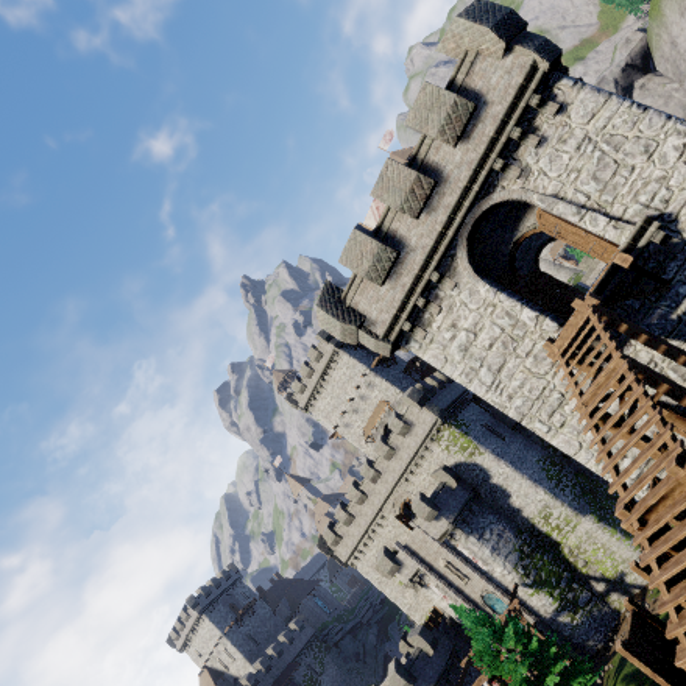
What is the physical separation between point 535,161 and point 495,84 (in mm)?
2624

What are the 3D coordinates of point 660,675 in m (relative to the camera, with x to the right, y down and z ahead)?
(4.88, 5.09, 7.91)

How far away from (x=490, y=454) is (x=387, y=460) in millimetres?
9642

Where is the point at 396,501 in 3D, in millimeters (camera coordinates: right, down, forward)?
(5360, 15450, 49542)

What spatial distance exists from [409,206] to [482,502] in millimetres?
34639

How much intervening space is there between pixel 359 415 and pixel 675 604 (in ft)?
179

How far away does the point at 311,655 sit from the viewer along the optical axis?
7658 centimetres

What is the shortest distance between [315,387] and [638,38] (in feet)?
212

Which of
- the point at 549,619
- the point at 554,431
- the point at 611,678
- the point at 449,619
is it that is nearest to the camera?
the point at 554,431

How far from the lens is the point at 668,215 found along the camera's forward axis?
1413 cm

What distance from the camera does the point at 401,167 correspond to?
1632cm

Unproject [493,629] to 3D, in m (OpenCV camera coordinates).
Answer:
(9.04, 17.05, 30.48)

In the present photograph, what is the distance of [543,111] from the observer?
15036 millimetres

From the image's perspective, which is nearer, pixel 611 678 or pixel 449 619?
pixel 611 678

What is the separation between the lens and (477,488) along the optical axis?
45.5 metres

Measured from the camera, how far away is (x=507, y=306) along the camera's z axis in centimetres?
1622

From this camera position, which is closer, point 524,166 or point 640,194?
point 640,194

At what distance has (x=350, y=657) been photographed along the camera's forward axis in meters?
78.7

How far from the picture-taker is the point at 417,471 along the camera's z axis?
48.0 metres

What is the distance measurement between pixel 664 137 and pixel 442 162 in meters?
6.10

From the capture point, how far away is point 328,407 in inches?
2528

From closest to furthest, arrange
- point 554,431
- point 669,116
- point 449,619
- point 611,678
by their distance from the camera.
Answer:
point 669,116, point 554,431, point 611,678, point 449,619
